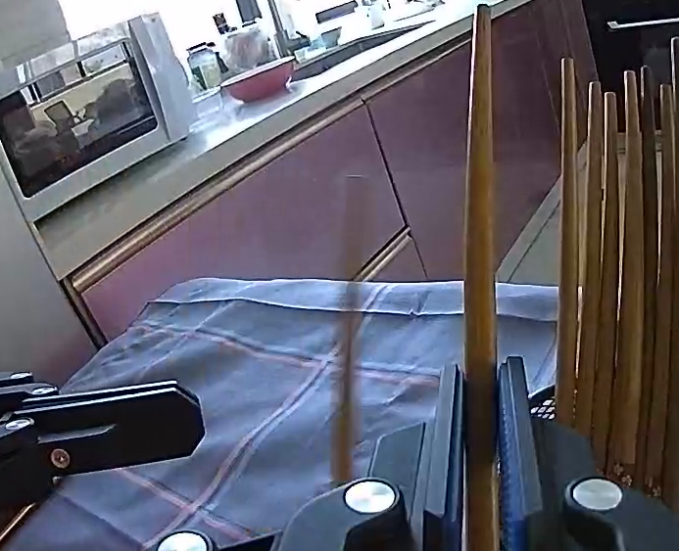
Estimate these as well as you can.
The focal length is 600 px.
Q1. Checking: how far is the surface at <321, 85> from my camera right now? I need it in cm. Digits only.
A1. 113.6

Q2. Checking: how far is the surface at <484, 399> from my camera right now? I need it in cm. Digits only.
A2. 11.3

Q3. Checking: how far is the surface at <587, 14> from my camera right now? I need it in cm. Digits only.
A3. 204.7

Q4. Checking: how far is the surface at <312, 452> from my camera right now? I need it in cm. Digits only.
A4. 37.1

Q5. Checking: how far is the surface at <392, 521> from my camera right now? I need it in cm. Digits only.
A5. 7.9

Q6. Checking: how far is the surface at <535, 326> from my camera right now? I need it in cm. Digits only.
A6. 38.4

